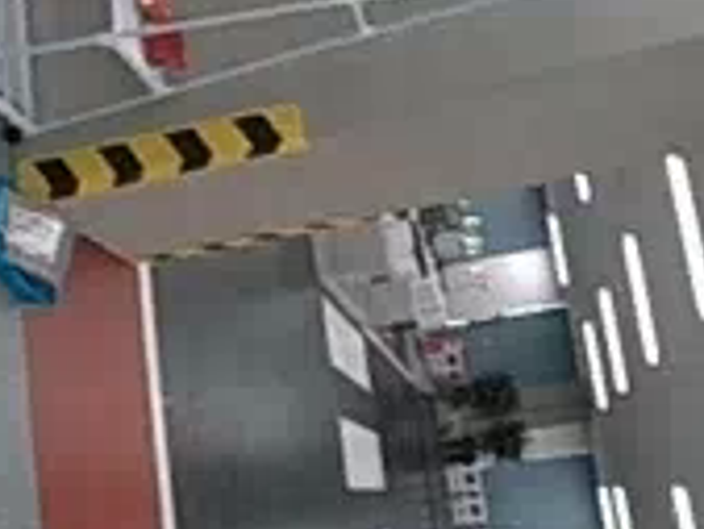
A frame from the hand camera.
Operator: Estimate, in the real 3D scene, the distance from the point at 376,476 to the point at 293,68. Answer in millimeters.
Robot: The distance is about 6456mm.
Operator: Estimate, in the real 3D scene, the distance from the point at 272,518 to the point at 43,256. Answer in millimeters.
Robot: The distance is about 2540mm.
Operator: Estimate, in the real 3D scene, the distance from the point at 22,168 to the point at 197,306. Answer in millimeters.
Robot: The distance is about 1518mm.
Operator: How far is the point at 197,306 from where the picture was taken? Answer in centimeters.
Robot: Approximately 385.3cm.
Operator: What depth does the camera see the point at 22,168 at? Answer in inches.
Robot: Roughly 95.1in.
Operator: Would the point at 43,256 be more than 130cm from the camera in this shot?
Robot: Yes.
